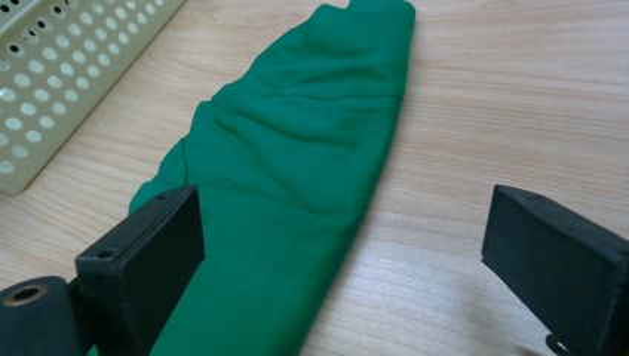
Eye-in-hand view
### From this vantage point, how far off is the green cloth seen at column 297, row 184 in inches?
6.5

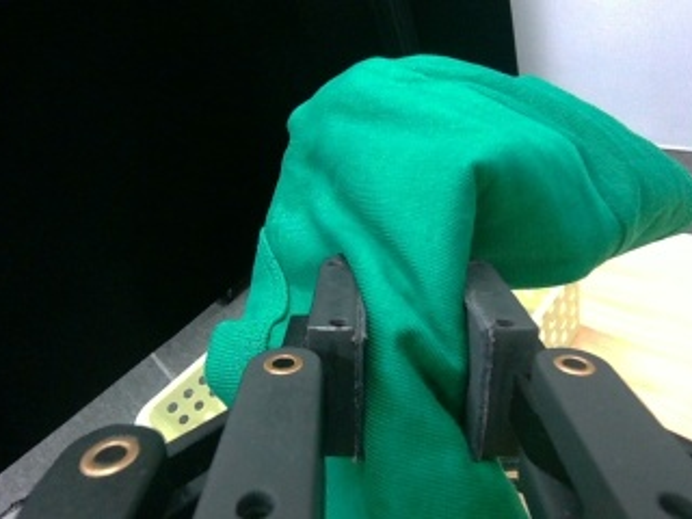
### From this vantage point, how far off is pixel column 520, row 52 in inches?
59.5

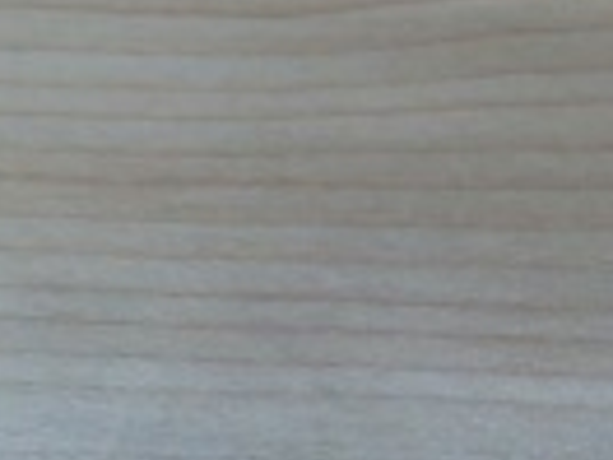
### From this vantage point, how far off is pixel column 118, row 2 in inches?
6.2

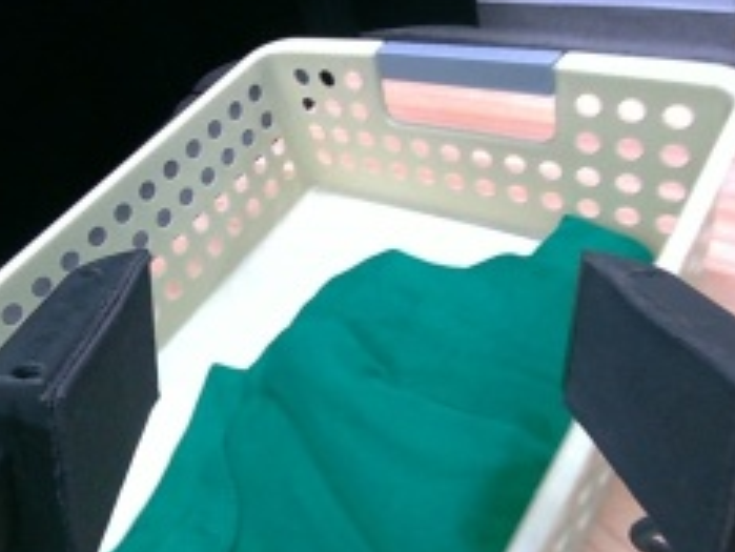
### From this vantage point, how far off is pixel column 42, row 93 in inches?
39.7

